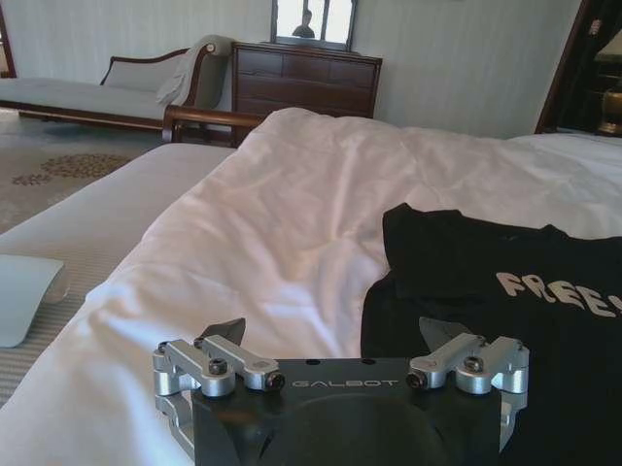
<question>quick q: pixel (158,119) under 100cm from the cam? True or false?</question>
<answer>False</answer>
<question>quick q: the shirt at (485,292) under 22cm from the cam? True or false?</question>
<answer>False</answer>
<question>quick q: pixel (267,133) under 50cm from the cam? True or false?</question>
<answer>False</answer>
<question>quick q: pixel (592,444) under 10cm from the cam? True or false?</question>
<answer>False</answer>
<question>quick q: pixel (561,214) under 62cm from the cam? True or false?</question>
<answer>False</answer>
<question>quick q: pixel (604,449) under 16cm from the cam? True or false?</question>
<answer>False</answer>
